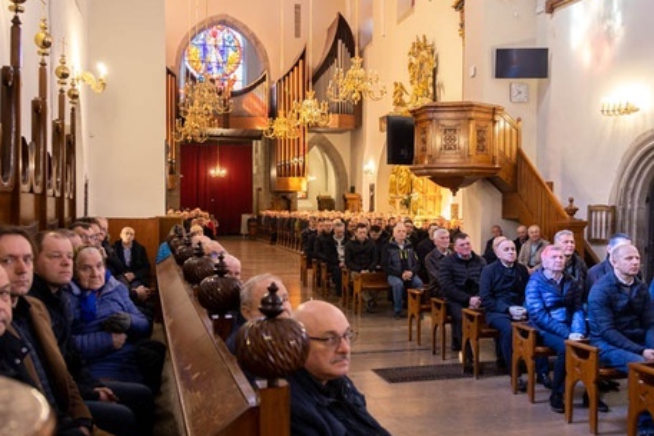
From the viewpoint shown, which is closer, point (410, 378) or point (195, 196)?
point (410, 378)

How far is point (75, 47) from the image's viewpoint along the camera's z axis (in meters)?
8.64

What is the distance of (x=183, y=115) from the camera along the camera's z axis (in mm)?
22080

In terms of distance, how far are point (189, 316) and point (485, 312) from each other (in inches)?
147

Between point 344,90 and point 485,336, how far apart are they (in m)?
10.4

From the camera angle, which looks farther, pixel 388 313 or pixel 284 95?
pixel 284 95

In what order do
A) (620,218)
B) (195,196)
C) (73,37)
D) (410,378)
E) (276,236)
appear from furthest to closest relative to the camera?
(195,196) → (276,236) → (620,218) → (73,37) → (410,378)

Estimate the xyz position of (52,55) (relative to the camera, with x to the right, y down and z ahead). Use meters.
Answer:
(-2.63, -1.56, 7.15)

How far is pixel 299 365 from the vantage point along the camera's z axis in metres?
1.70

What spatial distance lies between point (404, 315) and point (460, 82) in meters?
6.82

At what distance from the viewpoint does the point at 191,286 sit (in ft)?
12.9

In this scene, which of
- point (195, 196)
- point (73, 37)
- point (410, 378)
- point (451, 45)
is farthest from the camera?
point (195, 196)

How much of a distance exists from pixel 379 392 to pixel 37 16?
429cm

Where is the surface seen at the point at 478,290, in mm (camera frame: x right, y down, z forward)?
(1451, 698, 6795)

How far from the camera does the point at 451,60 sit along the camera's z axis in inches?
590

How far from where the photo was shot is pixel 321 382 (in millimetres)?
2029

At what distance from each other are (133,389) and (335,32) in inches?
823

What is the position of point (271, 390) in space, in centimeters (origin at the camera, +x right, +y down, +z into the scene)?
(-13, 39, 165)

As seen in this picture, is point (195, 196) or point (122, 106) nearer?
point (122, 106)

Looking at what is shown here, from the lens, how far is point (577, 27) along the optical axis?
11.3m

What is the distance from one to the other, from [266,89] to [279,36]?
199cm

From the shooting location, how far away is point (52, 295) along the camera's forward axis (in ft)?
10.8

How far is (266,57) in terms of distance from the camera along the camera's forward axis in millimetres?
26387
